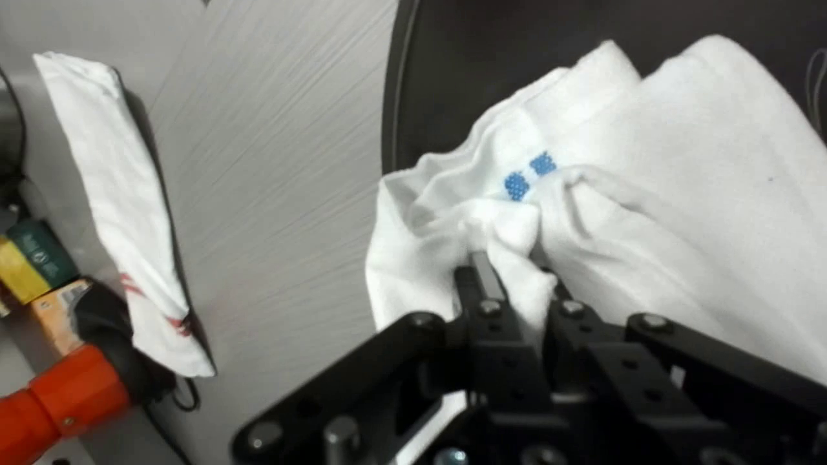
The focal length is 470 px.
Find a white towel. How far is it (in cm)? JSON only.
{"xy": [107, 146], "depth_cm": 42.9}
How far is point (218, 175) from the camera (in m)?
0.36
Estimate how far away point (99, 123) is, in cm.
41.9
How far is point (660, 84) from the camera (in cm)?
14.1
